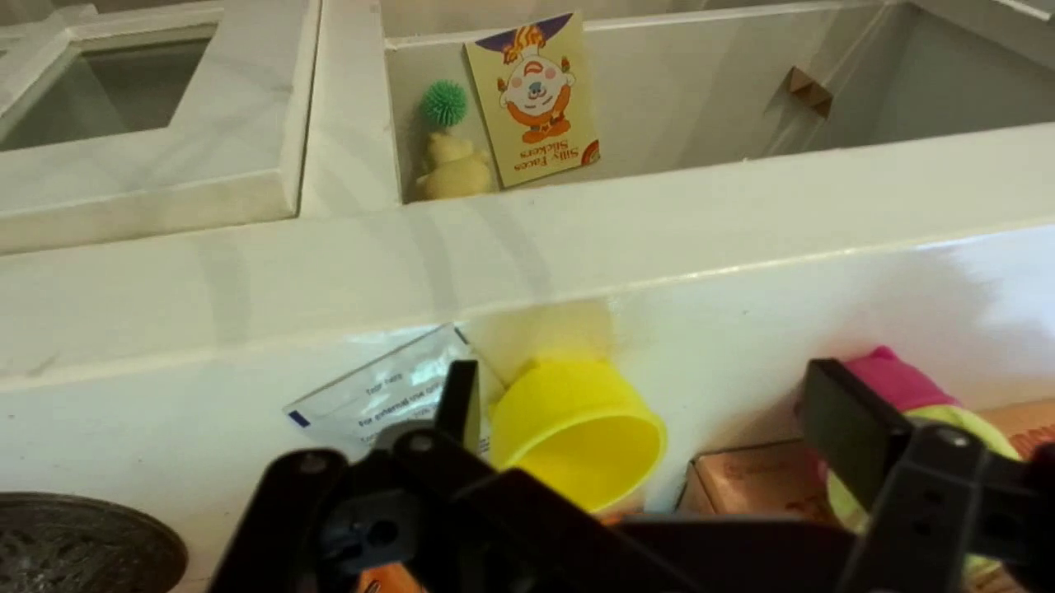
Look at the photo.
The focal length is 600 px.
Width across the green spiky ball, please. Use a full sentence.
The green spiky ball is roughly 4.0cm across.
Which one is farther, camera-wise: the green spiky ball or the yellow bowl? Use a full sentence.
When the green spiky ball and the yellow bowl are compared by camera distance, the farther is the green spiky ball.
